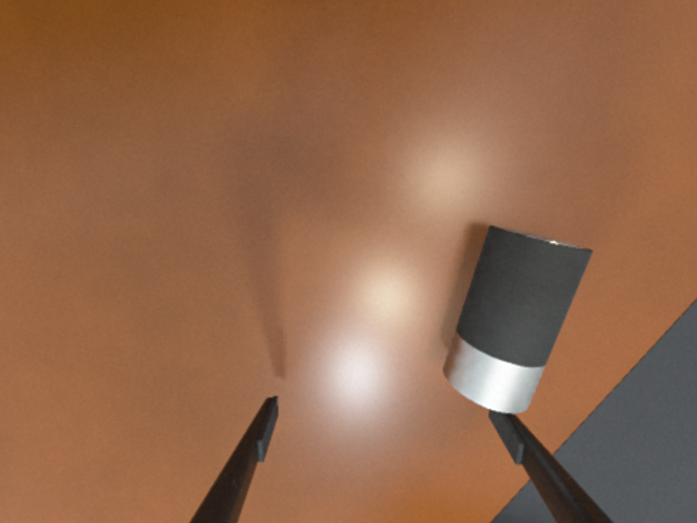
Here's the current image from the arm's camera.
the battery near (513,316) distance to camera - 0.107 meters
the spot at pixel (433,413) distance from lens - 0.154 meters
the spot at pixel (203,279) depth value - 0.145 meters
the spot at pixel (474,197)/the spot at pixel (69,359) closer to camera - the spot at pixel (474,197)
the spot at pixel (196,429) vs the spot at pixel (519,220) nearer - the spot at pixel (519,220)
